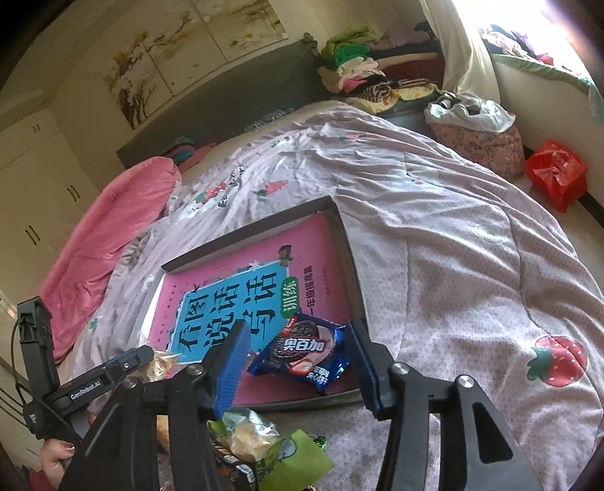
How far does pixel column 221, row 239 lie from the point of view of this shot in centimetres?
32.1 cm
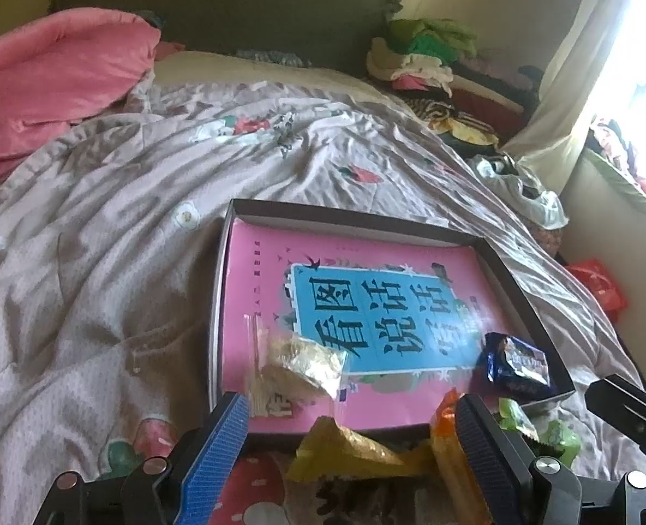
How far does pixel column 410, row 101 lie from the point of view of this shot in centimetres?
147.4 cm
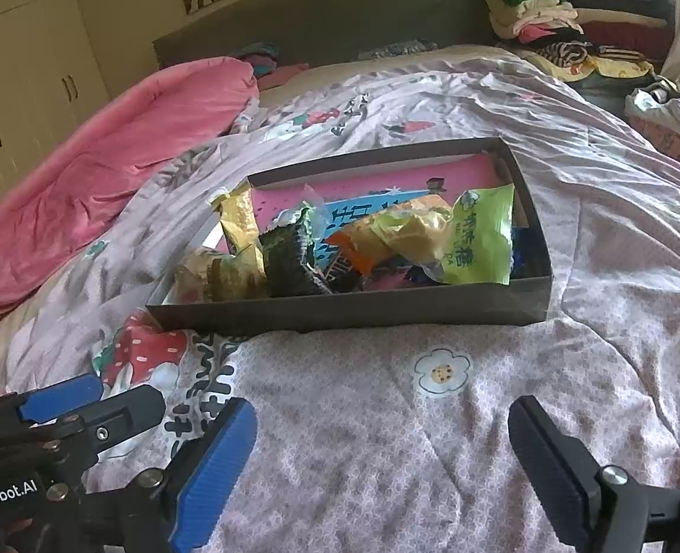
How far does pixel column 345, row 168 lie from the point of view of this shot in centimetres?
40.4 cm
